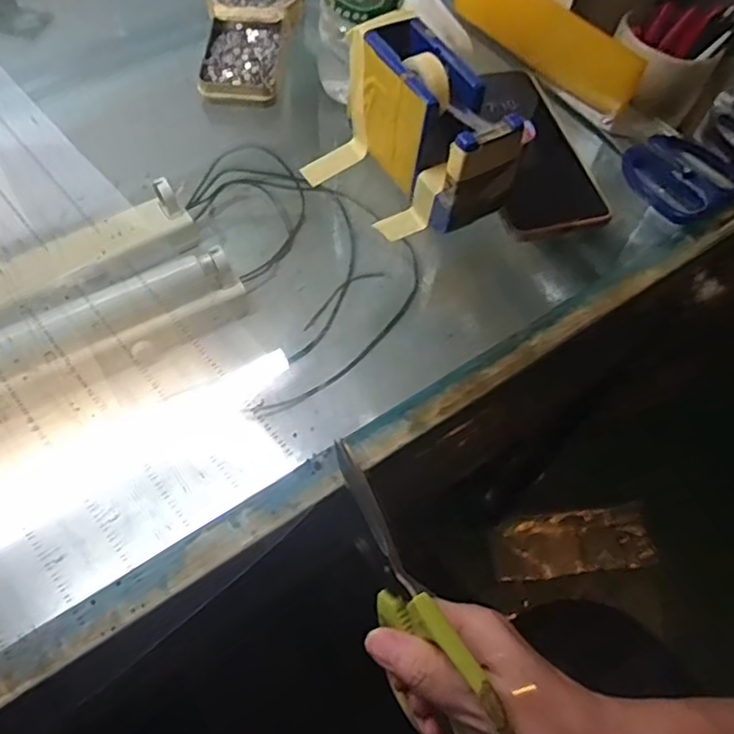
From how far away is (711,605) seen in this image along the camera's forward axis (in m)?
1.03

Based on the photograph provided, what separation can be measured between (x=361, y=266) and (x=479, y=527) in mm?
705

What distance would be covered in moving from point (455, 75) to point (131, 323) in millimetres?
257

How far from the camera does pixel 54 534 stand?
32.0 cm

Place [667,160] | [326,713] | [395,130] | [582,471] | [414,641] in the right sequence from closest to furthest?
[414,641], [395,130], [667,160], [326,713], [582,471]

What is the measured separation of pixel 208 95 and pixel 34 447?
0.980 ft

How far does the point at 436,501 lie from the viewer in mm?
1161

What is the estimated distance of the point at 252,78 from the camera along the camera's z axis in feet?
1.65

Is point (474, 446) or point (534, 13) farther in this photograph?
point (474, 446)

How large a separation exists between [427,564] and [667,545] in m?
0.41

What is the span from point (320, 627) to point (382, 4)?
1.785ft

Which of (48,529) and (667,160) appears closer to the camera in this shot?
(48,529)

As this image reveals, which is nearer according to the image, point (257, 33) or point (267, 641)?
point (257, 33)

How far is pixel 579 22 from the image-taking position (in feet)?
1.68

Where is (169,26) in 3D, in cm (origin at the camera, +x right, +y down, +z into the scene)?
(-20.9, -35.9, 67.0)

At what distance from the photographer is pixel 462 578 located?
3.787ft

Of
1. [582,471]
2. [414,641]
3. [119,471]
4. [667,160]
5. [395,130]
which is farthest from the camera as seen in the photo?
[582,471]

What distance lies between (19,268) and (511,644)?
368 millimetres

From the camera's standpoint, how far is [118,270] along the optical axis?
1.940 feet

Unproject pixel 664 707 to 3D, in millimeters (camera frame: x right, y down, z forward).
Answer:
(146, 168, 312)

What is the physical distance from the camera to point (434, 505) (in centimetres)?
116.1

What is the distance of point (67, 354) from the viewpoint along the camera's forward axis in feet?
1.23

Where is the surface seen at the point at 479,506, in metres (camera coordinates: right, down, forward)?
(0.207, 0.257, 1.169)
